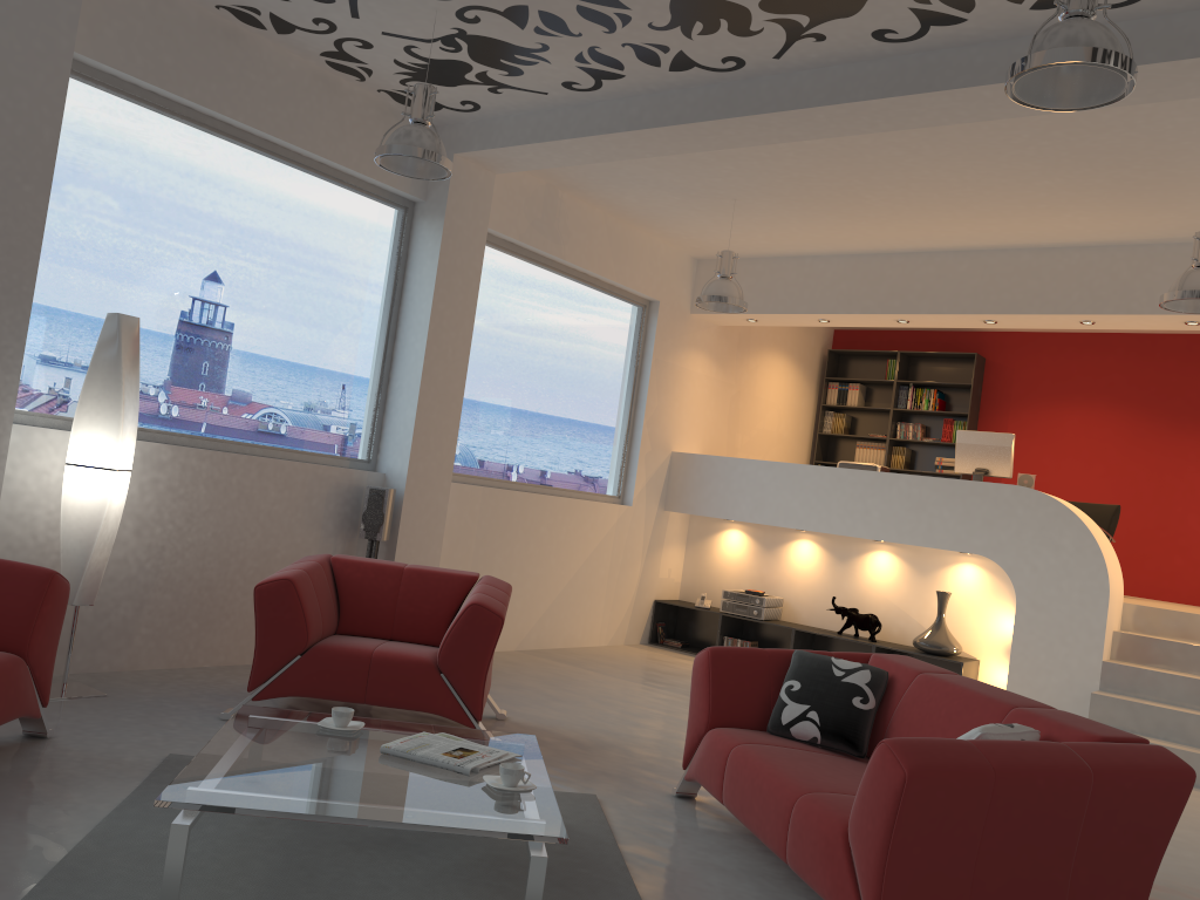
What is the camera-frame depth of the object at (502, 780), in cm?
325.3
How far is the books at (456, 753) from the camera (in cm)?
350.8
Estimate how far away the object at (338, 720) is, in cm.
369.2
